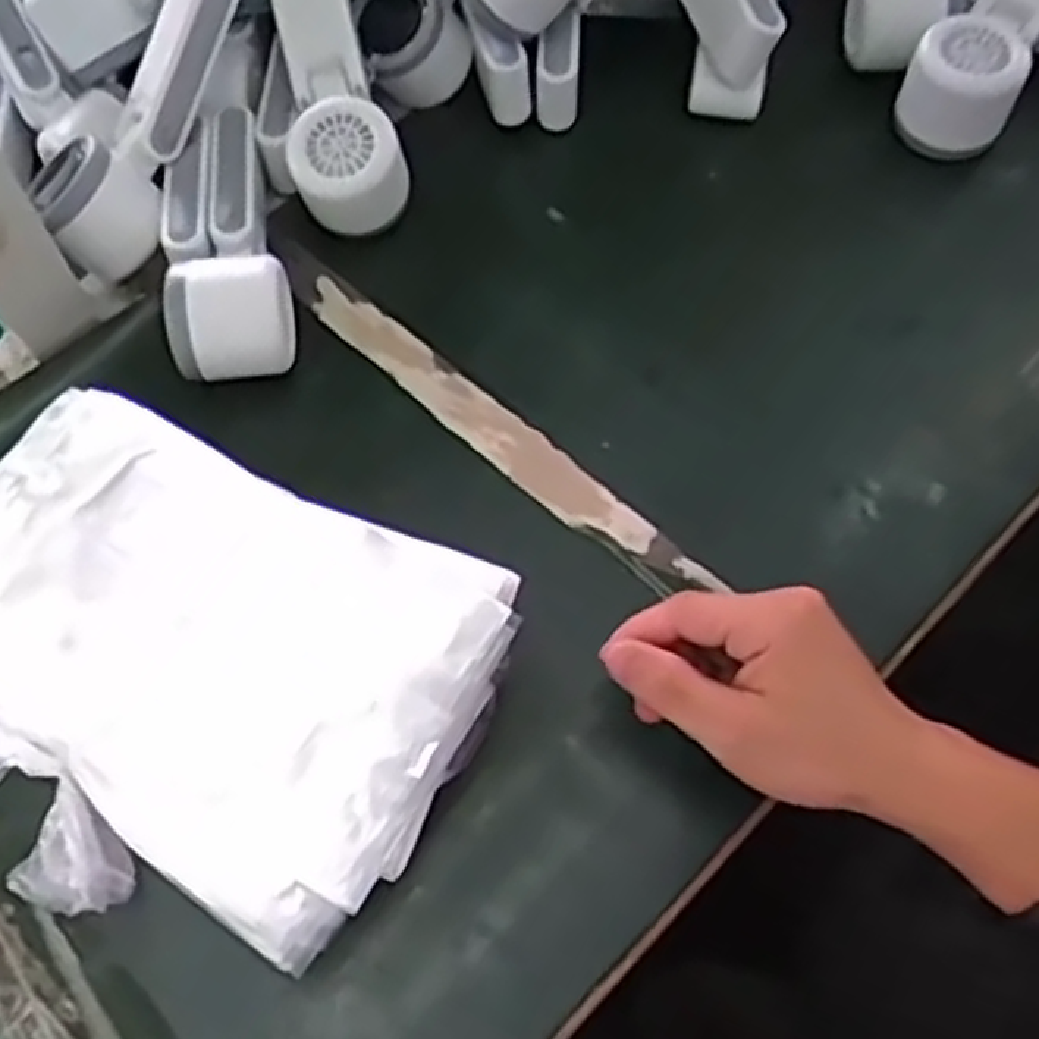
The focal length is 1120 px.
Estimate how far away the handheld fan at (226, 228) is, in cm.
58.2
